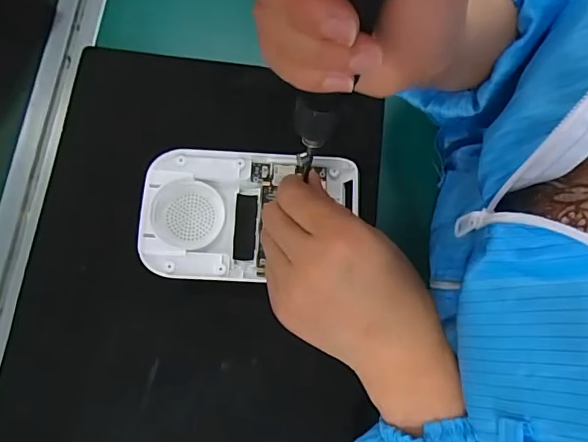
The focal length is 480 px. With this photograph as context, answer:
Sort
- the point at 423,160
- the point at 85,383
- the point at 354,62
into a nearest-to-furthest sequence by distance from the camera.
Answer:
the point at 354,62 < the point at 85,383 < the point at 423,160

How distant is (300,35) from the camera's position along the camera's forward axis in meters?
0.18

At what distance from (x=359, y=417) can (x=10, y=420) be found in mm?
234

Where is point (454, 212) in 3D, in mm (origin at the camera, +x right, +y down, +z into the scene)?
(114, -6, 338)

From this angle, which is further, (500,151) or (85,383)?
(85,383)

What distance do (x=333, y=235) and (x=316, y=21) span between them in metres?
0.10

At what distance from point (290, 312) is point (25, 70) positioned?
35.6cm

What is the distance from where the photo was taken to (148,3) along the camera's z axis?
0.43 meters

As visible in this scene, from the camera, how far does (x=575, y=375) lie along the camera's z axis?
183 millimetres

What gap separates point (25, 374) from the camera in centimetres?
32.7

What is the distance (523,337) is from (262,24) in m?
0.17

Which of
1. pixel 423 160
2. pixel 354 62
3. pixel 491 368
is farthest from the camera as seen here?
pixel 423 160

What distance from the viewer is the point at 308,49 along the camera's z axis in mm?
181

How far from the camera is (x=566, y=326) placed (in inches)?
7.46

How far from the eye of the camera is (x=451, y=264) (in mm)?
319

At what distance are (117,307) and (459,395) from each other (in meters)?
0.24

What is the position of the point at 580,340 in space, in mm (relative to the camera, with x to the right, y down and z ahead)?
(111, 46, 184)

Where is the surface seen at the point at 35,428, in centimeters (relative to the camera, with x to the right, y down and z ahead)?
(-17.0, 13.6, 31.3)

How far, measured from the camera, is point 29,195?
382 millimetres

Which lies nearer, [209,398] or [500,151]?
[500,151]

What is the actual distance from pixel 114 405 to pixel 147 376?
27 mm

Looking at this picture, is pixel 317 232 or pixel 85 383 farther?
pixel 85 383

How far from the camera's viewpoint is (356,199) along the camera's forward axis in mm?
359
